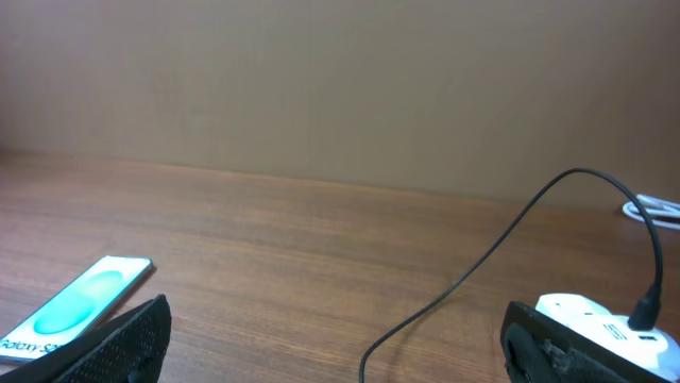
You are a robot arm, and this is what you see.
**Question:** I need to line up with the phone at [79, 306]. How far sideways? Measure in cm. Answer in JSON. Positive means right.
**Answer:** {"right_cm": -26.0}

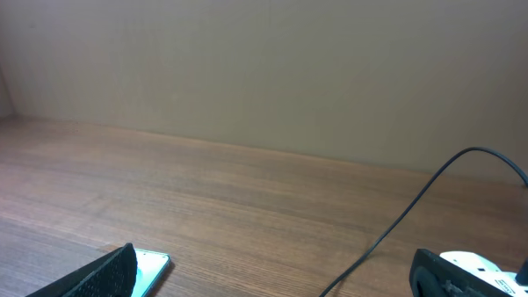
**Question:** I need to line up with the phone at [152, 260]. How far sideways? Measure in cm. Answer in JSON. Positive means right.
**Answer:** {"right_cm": -14.3}

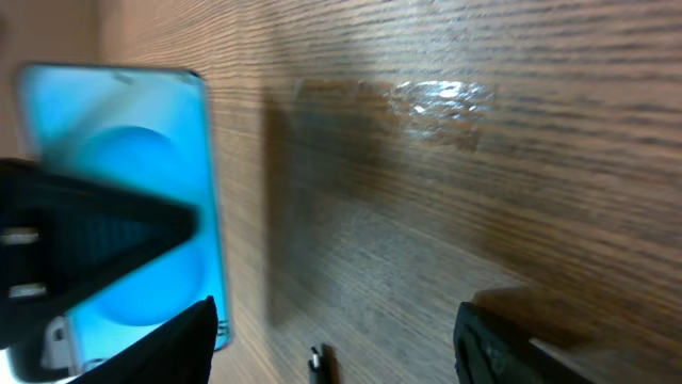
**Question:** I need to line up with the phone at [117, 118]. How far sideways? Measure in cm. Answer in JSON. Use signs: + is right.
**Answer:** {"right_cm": -9.3}

